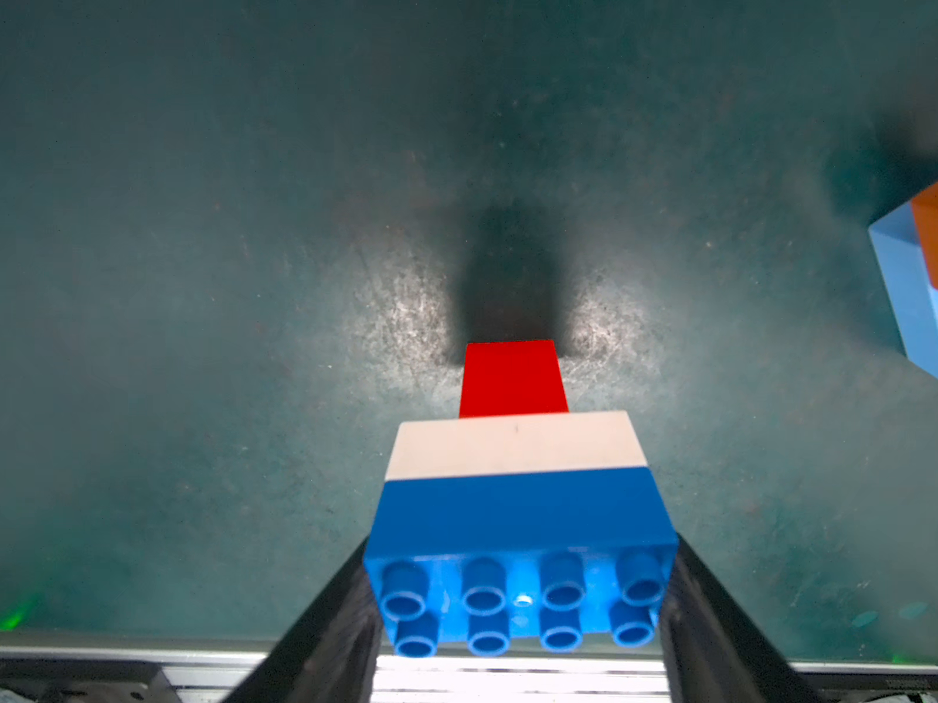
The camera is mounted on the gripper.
The blue brick at pixel 567,531: nearer than 5.1 centimeters to the end effector's fingertips?
Yes
